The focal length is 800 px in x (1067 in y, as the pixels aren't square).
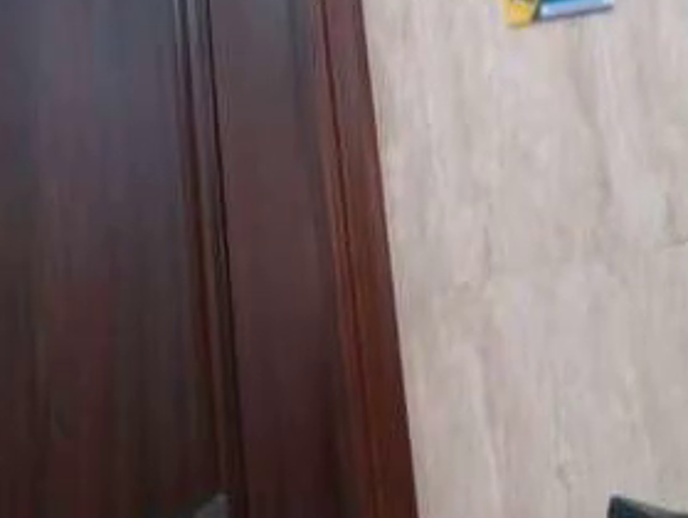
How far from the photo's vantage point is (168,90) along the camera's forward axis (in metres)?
0.996

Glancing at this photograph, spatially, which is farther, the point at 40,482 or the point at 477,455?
the point at 40,482

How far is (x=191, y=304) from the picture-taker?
0.952 meters

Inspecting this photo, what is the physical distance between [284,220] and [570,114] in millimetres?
343

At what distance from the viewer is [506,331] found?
0.829 metres

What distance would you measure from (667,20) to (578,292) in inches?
10.11

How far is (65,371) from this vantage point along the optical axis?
3.105 ft

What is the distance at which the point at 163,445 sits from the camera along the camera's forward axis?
927 millimetres

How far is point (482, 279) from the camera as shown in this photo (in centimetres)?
83.9

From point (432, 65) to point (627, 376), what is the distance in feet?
1.065

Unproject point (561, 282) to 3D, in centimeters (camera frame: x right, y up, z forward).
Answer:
(23.1, -1.8, 83.5)

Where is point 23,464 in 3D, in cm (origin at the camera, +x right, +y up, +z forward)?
(-36.4, -17.6, 93.1)

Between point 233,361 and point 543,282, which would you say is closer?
point 543,282

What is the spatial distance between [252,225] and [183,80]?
166mm

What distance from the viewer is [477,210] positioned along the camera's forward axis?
2.795ft

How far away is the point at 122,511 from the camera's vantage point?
917mm

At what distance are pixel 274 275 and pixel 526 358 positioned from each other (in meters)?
0.305

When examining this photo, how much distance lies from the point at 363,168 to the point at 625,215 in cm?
28.2

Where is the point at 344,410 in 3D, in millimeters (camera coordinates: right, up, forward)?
(3, -116, 824)

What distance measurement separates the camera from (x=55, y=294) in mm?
961

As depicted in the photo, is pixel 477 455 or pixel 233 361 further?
pixel 233 361
